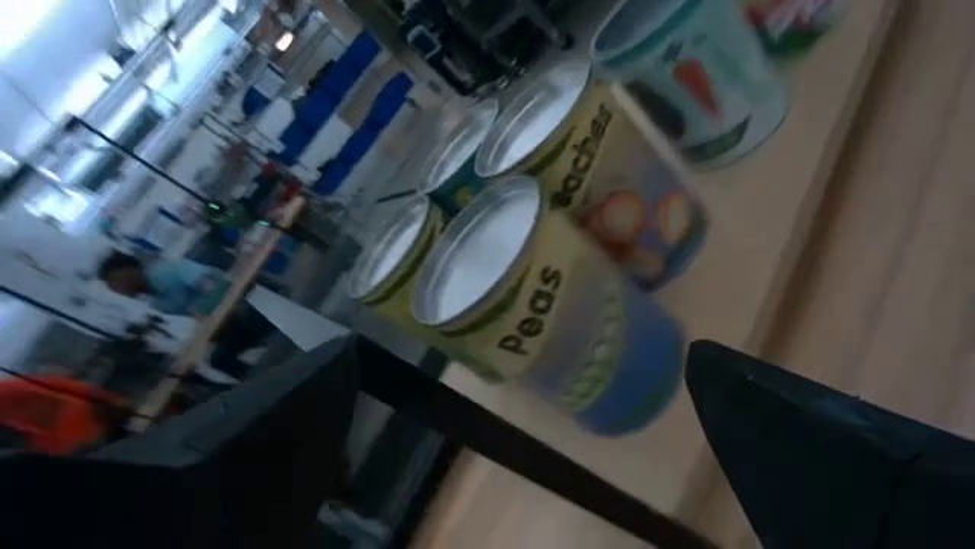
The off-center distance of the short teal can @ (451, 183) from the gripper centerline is 3.1 centimetres left.
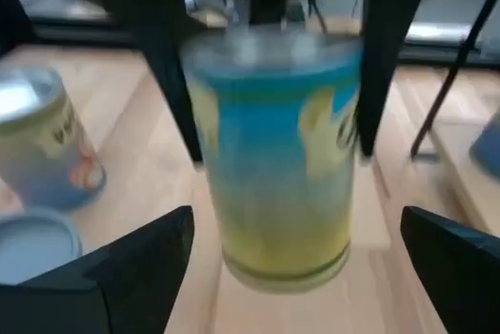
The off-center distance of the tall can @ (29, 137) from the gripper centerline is 17.3 centimetres left.
